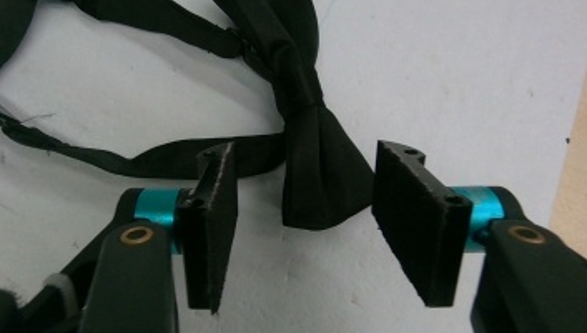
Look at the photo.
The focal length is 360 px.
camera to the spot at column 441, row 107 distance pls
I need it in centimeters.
15.8 centimeters

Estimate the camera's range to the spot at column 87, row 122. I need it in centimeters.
11.8 centimeters

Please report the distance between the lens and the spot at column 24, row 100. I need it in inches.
4.5 inches

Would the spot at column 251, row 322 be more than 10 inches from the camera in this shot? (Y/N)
N

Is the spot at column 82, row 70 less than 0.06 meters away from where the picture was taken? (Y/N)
N

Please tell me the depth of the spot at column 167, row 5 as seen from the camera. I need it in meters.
0.124 meters

